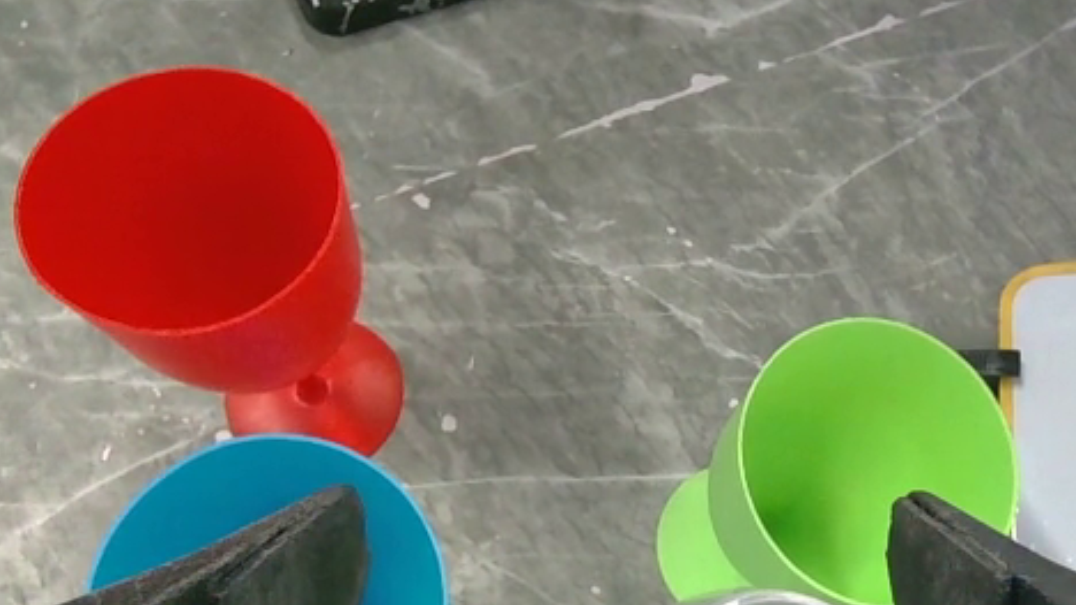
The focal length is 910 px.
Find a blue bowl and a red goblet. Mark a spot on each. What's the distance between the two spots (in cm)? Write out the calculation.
Blue bowl: at (247, 479), depth ≈ 23.9 cm
Red goblet: at (180, 203), depth ≈ 28.4 cm
Offset in the image plane ≈ 9.3 cm
Depth offset = 28.4 - 23.9 = 4.5 cm
Total distance = sqrt(offset in the image plane^2 + depth offset^2) = sqrt(9.3^2 + 4.5^2) = 10.3 cm
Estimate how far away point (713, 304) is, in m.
0.440
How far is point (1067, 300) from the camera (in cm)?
42.1
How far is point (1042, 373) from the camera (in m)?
0.416
